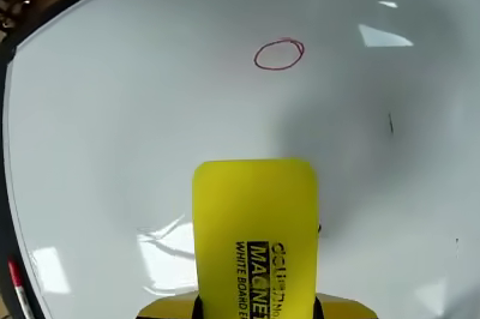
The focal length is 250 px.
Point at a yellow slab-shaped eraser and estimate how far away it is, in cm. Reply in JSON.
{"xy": [256, 208], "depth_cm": 8.8}
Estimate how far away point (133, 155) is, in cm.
20.6
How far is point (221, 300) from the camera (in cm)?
8.7
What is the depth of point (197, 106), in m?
0.20
